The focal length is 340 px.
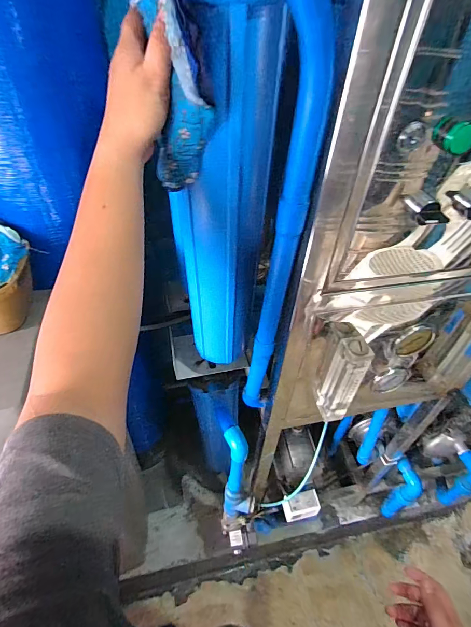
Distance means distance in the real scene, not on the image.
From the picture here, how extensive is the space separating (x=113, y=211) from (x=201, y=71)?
132 millimetres

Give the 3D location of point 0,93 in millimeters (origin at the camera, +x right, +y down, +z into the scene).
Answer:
(-308, -289, 448)

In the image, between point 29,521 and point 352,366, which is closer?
point 29,521

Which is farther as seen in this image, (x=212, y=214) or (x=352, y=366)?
(x=352, y=366)

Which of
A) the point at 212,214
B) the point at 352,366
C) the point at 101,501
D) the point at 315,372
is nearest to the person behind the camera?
the point at 101,501

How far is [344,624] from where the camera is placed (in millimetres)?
1105

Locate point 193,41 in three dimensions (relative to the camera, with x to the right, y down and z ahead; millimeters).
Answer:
(-32, -207, 259)

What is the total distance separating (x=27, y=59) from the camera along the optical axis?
0.446 meters

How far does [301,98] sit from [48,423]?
31.1cm

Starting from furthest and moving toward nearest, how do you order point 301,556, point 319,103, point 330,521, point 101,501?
1. point 301,556
2. point 330,521
3. point 319,103
4. point 101,501

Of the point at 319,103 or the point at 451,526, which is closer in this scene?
the point at 319,103

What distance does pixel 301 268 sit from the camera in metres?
0.371

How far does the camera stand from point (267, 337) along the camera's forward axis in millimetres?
477

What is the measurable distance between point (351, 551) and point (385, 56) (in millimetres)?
1476

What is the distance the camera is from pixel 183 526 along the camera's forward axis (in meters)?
1.095

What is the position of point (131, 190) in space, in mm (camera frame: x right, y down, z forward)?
(-93, -111, 307)

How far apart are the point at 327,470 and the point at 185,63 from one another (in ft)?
4.019

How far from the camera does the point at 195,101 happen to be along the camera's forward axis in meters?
0.280

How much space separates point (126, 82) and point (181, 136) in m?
0.059

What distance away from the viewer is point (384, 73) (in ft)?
0.830

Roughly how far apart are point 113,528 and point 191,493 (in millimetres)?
1027

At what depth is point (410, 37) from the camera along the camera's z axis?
242mm

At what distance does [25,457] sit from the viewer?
0.227 metres
